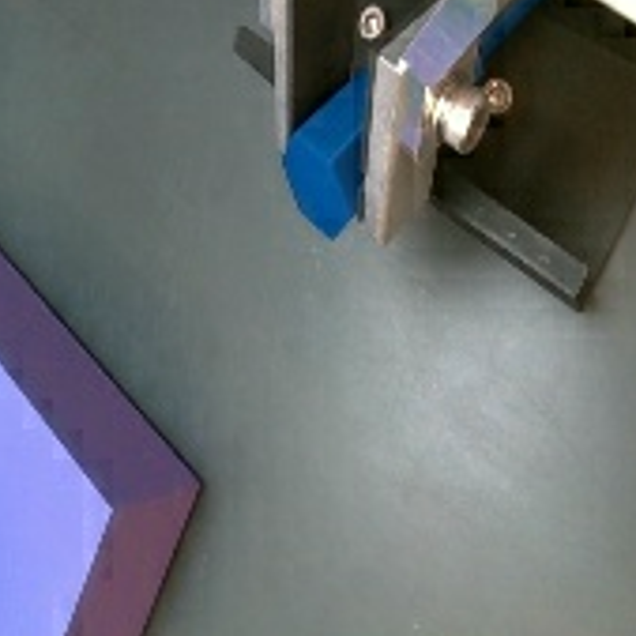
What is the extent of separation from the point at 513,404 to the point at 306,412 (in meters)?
0.076

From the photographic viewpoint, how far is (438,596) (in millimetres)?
203

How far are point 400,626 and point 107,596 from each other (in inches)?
4.15

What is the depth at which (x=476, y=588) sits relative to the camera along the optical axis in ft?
0.650

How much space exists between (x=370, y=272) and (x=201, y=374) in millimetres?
80

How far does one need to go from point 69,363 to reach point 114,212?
56mm

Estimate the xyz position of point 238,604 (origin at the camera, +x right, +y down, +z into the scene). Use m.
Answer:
(-0.031, 0.084, 0.236)

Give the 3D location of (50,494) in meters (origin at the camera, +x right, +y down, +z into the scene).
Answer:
(-0.094, 0.047, 0.208)

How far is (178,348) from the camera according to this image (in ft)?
0.832

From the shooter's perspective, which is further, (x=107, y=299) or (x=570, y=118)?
(x=107, y=299)

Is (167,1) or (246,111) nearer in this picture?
(246,111)

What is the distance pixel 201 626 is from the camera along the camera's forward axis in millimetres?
242

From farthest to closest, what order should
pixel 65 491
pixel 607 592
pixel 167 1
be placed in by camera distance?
pixel 167 1, pixel 65 491, pixel 607 592

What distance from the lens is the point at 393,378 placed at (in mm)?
213

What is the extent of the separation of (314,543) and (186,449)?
0.064 meters

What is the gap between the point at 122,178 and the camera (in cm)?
27.2

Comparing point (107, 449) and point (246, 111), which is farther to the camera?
point (246, 111)

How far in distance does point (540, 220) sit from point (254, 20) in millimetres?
134

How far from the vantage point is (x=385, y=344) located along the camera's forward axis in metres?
0.215

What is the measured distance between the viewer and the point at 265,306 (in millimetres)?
236

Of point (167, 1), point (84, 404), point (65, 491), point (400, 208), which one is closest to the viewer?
point (400, 208)

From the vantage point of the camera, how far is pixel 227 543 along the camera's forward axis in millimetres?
239

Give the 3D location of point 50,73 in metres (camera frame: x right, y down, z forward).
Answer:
(-0.137, -0.094, 0.295)
